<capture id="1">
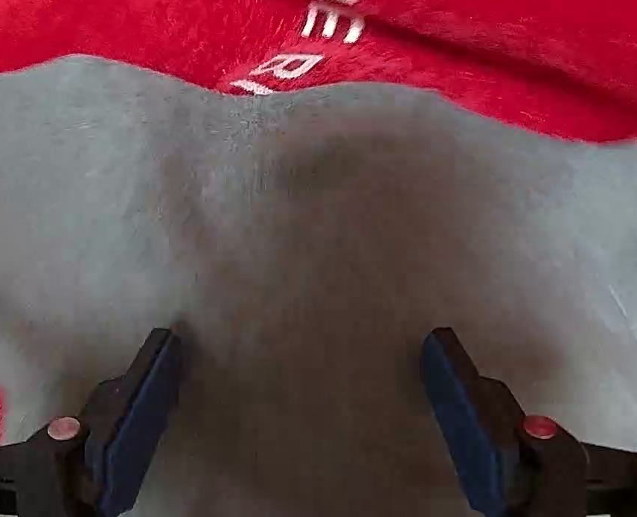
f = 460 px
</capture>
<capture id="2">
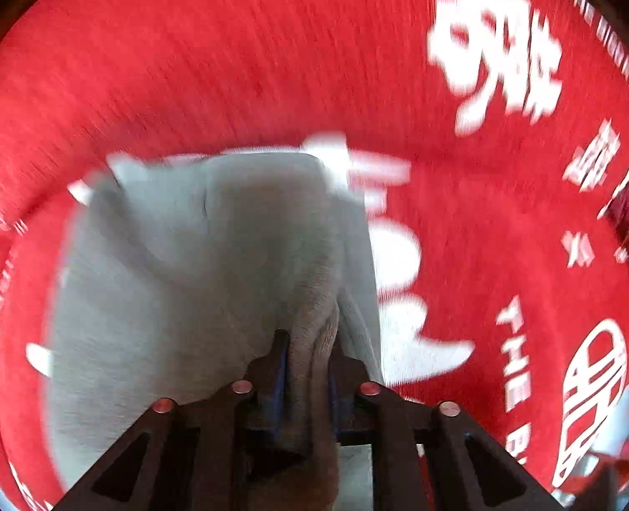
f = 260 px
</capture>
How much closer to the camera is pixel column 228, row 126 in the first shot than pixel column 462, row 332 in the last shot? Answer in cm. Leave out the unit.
2.5

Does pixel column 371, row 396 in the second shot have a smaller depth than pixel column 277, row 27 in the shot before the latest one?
Yes.

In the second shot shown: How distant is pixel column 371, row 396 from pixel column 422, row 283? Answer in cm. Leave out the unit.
14.0

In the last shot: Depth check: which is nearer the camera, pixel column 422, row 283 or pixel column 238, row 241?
pixel column 238, row 241

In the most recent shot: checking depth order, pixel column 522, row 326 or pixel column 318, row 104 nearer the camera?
pixel column 318, row 104

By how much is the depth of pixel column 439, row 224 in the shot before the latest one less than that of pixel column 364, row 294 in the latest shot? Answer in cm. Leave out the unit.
2.7

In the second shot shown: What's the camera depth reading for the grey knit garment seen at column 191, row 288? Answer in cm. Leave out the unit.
15.2

